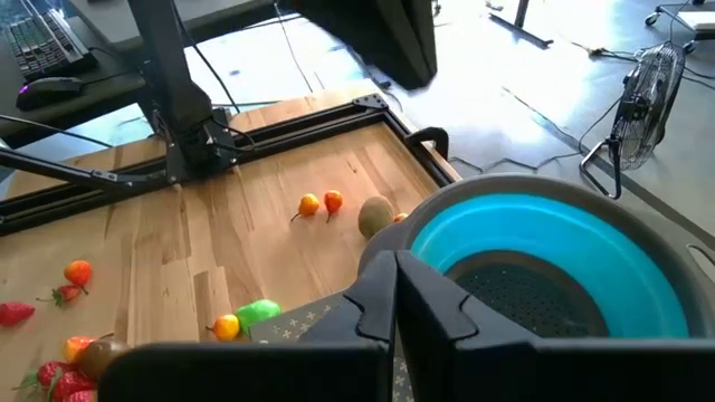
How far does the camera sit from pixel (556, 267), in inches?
The depth is 12.6 in.

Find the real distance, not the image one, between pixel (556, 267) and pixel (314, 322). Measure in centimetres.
Looks like 22.0 cm.

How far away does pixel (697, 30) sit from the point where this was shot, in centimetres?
Depth: 253.4 cm.

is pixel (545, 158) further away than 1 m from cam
Yes

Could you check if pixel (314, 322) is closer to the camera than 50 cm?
Yes

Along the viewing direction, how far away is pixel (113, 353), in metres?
0.422 m, roughly.

